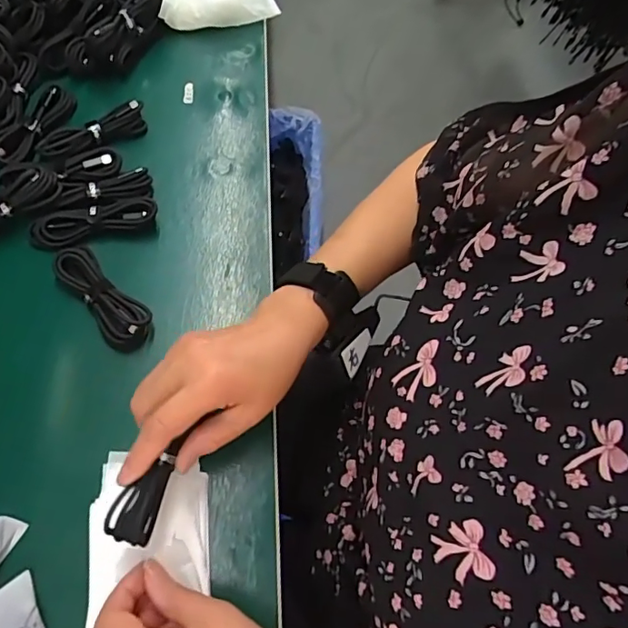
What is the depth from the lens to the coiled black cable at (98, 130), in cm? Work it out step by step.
Edge pixels: (36, 150), (145, 121)
True size across the line of sight ≈ 11.4 cm
Size in pixels = √((145 - 36)² + (150 - 121)²) = 113 px
Focal length ≈ 510 px
Distance from the camera = focal length × true size / size in pixels = 510 × 11.4 / 113 = 51.5 cm
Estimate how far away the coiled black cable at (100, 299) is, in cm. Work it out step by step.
Edge pixels: (56, 254), (146, 343)
True size across the line of sight ≈ 11.0 cm
Size in pixels = √((146 - 56)² + (343 - 254)²) = 127 px
Distance from the camera = focal length × true size / size in pixels = 510 × 11.0 / 127 = 44.2 cm
